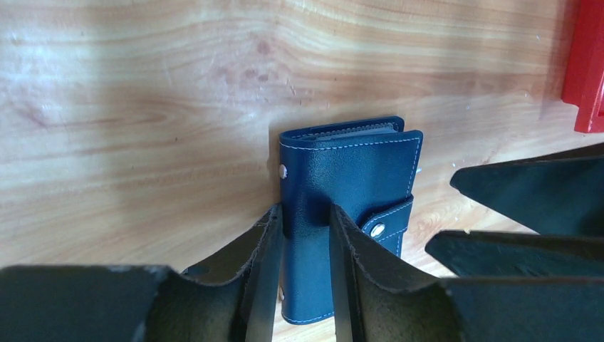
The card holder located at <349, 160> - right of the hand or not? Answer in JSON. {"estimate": true}
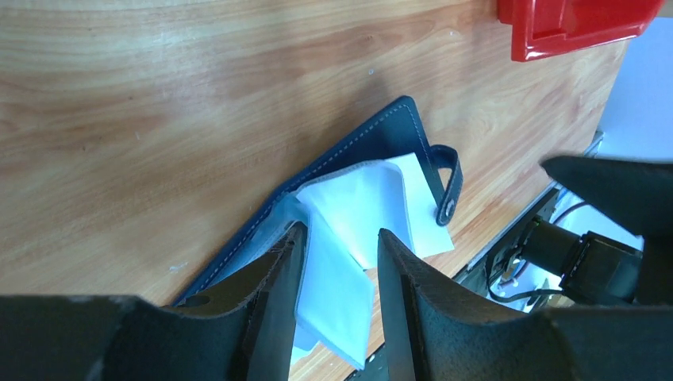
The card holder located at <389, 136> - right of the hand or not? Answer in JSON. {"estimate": true}
